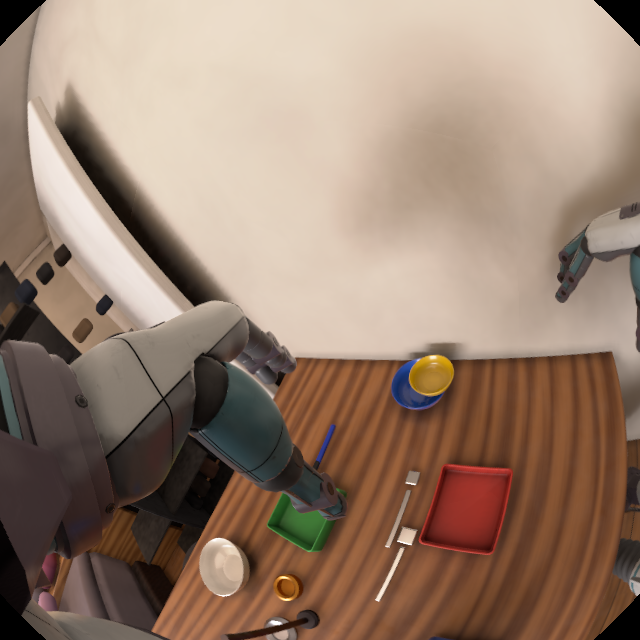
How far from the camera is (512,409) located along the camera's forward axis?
0.404 meters

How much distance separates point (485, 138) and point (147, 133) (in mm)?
664

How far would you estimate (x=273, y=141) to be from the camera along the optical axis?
339 millimetres

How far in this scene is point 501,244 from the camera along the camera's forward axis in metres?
0.317

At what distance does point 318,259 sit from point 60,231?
4.150 ft

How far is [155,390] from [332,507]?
0.444 feet

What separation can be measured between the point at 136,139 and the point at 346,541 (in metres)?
1.042

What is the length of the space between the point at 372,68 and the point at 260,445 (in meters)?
0.398

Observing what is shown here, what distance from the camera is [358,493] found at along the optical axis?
461 mm

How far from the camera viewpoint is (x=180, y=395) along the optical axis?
0.234ft

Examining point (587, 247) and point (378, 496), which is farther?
point (378, 496)

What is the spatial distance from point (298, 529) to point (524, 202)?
76.0 cm

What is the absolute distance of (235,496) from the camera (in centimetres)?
59.1

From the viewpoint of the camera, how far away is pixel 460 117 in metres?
0.212

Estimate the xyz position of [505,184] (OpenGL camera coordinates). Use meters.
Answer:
(0.256, 0.187, -0.249)

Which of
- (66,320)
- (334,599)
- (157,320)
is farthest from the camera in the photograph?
(66,320)

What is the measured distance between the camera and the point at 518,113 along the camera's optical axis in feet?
0.548

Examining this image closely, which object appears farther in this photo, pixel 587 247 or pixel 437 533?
pixel 437 533

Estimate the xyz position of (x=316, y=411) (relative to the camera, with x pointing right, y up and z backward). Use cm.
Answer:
(-1.0, -26.1, -69.1)

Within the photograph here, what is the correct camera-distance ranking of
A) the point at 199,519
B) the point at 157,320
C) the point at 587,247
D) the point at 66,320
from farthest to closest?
the point at 66,320 → the point at 199,519 → the point at 157,320 → the point at 587,247

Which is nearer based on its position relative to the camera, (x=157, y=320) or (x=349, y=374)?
(x=349, y=374)

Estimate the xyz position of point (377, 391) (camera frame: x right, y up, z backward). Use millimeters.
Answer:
(151, -187, -635)

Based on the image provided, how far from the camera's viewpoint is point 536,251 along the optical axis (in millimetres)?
290
